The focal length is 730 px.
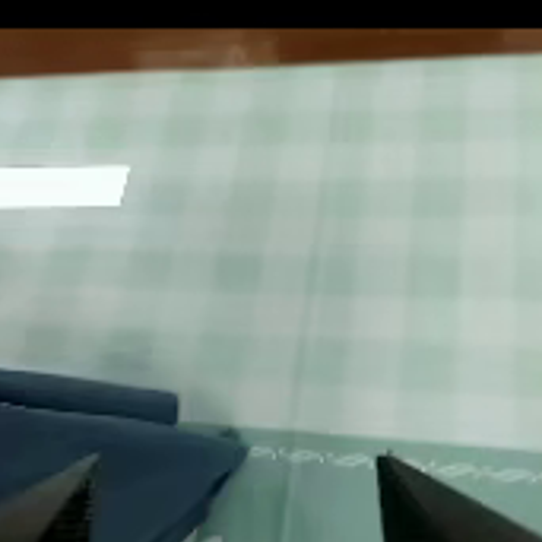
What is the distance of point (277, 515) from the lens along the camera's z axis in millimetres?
505

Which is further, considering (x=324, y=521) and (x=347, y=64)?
(x=347, y=64)

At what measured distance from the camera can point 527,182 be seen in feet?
2.04

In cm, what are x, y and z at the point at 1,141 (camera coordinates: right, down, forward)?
(-28.4, -13.7, 76.8)

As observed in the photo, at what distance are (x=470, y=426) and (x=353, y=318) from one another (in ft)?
0.41

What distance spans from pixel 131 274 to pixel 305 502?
0.26 m

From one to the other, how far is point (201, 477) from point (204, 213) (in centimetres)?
25.8

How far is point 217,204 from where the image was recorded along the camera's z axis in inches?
26.48

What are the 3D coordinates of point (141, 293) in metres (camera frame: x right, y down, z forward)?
(-0.115, 0.019, 0.636)

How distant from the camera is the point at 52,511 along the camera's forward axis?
0.15 meters

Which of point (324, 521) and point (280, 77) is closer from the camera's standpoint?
point (324, 521)

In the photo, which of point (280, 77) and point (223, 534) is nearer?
point (223, 534)

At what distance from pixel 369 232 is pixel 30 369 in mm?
314

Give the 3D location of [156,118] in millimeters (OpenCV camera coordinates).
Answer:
(-115, -153, 741)

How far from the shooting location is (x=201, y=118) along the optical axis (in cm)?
72.9

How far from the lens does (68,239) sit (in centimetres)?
68.4

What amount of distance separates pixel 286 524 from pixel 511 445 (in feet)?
0.55

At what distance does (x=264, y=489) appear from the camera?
517 mm

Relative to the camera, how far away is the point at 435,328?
1.863 ft

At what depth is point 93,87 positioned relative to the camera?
2.559 ft

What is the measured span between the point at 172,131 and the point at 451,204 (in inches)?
11.08
